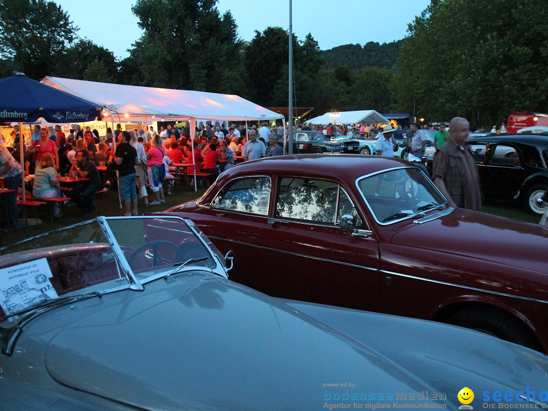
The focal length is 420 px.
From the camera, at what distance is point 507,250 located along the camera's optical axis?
3278 millimetres

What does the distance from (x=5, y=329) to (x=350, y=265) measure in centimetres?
257

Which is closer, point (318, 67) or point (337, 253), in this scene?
point (337, 253)

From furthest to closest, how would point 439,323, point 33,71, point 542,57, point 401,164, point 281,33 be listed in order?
point 281,33 → point 33,71 → point 542,57 → point 401,164 → point 439,323

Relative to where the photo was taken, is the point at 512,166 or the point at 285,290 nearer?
the point at 285,290

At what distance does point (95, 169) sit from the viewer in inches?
406

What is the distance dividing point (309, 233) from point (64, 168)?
1062cm

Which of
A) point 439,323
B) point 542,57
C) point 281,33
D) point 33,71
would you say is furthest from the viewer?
point 281,33

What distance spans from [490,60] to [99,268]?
29.8m

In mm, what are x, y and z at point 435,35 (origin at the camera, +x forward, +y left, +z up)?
(38290, -14774, 15550)

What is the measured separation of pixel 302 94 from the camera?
206 feet

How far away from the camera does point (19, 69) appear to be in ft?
139

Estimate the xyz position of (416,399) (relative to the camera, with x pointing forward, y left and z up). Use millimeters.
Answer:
(1710, -580, -792)

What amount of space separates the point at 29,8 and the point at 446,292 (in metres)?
55.6

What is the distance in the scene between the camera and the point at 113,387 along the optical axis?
1.78 metres

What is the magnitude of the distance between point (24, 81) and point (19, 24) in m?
45.6

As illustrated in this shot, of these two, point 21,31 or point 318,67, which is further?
point 318,67

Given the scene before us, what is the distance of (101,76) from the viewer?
44.8 m

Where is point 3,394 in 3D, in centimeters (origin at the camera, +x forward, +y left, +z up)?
(201, 127, -89)

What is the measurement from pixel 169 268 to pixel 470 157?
4038 millimetres

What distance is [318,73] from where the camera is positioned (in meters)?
68.8

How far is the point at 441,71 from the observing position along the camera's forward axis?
122ft

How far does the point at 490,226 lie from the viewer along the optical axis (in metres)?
3.80
